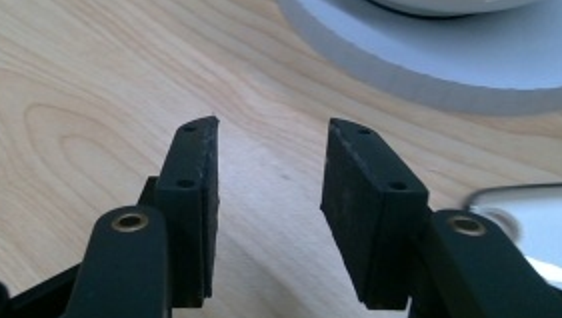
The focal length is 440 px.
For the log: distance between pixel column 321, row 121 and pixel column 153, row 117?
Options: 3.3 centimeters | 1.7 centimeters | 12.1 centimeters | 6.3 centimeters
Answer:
6.3 centimeters
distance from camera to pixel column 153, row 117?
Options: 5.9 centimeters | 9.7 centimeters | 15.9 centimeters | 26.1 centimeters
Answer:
15.9 centimeters
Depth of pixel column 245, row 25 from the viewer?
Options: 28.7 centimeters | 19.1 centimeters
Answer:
19.1 centimeters
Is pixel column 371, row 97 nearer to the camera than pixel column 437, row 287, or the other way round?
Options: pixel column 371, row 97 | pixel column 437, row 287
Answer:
pixel column 437, row 287
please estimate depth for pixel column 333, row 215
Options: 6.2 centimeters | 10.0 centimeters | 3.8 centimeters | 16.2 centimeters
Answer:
10.0 centimeters
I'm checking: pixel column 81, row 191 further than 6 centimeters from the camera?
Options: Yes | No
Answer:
Yes
